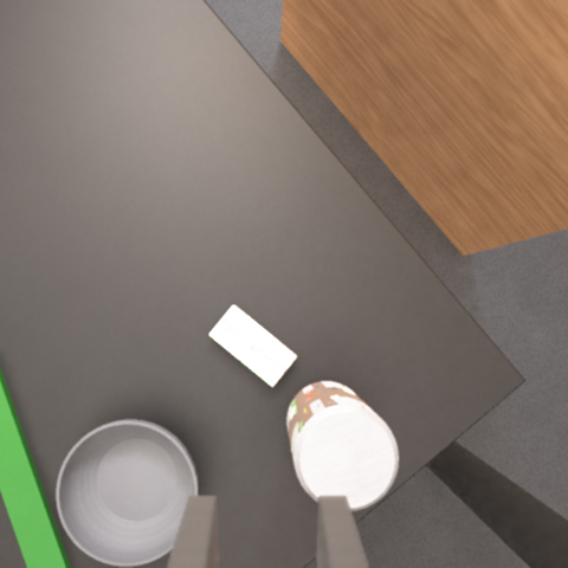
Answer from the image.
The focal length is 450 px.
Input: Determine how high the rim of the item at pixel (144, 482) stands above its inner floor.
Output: ~1.2 inches.
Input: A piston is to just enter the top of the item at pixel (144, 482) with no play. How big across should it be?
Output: ~4.6 inches.
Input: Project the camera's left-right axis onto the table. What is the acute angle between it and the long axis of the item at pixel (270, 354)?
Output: ~39°.
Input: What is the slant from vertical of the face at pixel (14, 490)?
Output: ~90°.
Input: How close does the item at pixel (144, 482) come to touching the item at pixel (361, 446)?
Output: ~3.4 inches.
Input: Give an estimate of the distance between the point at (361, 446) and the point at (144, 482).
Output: ~8.6 inches.
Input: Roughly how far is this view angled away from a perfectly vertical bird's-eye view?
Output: ~4°.
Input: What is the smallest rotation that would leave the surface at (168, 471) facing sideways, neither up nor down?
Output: ~90°.
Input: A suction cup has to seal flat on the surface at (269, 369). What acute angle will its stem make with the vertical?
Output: ~0°.
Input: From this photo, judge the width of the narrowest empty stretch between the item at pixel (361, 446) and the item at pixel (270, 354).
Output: ~0.9 inches.
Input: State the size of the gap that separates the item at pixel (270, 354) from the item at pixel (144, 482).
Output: ~3.5 inches.
